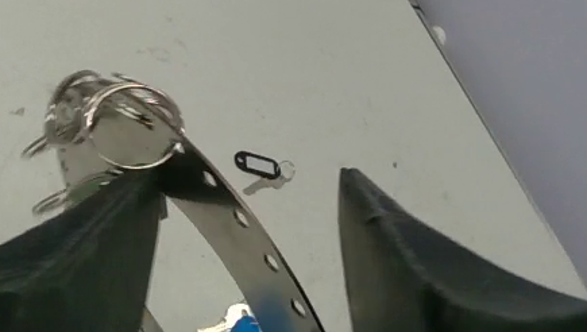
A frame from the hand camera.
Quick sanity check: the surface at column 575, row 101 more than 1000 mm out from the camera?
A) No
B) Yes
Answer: A) No
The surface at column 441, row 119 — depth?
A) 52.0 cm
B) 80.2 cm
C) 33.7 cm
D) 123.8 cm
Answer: B) 80.2 cm
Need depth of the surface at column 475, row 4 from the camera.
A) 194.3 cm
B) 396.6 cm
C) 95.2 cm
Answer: C) 95.2 cm
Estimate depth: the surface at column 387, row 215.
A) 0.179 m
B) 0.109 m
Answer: B) 0.109 m
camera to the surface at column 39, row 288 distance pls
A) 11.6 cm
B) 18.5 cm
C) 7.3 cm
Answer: C) 7.3 cm
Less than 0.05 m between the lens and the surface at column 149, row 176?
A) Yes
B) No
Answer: B) No
